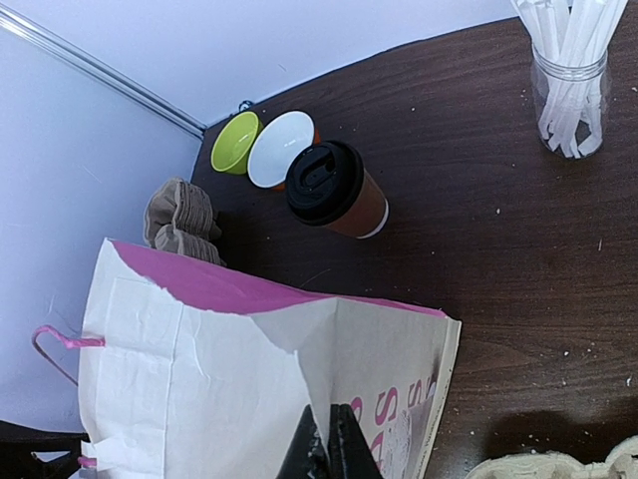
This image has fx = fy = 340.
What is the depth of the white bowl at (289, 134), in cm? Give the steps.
Real size ≈ 11.9 cm
Edge pixels: (253, 183), (304, 113)
Size in pixels = sqrt((304 - 253)^2 + (183 - 113)^2) = 87 px
Distance = focal length * real size / size in pixels = 340 * 11.9 / 87 = 46.5 cm
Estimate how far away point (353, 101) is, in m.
0.471
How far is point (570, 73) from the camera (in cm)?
18.0
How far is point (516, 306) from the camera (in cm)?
26.8
